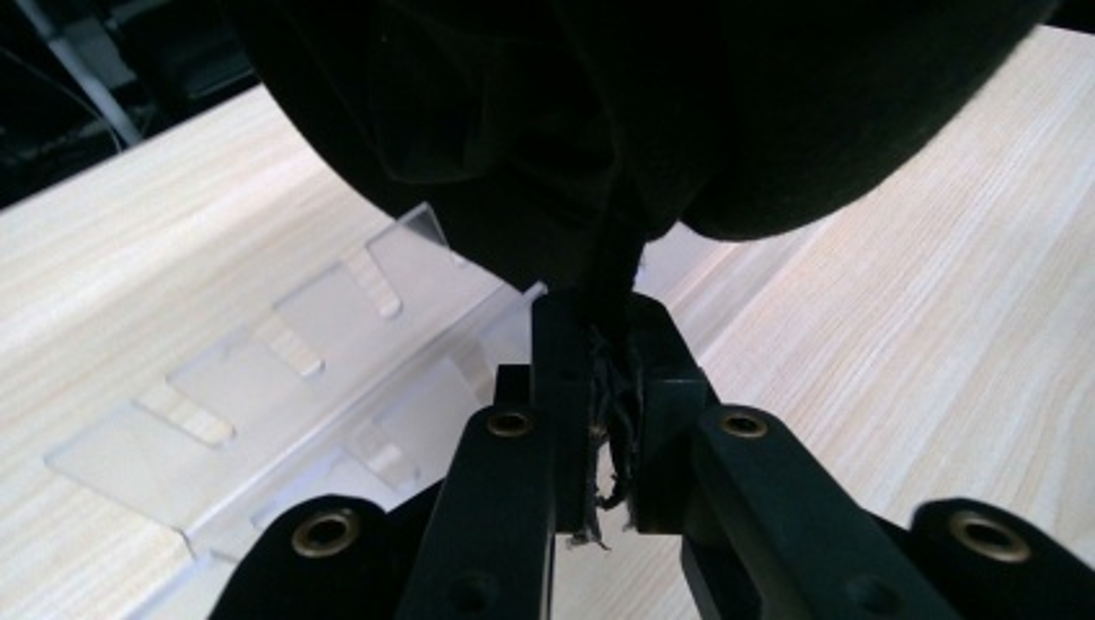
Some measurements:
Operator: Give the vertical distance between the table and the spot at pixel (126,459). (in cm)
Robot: 5.6 cm
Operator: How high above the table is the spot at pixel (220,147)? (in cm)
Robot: 0.0 cm
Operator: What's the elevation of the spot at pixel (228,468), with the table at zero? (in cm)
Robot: 2.1 cm
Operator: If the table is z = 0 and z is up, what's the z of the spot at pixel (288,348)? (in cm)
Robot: 5.3 cm
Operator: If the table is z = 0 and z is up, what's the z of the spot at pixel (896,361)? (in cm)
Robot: 0.0 cm
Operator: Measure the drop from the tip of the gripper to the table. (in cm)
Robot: 11.6 cm
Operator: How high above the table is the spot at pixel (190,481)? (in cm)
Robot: 2.8 cm
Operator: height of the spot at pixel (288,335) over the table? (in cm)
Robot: 5.8 cm
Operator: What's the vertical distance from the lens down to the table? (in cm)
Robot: 20.9 cm
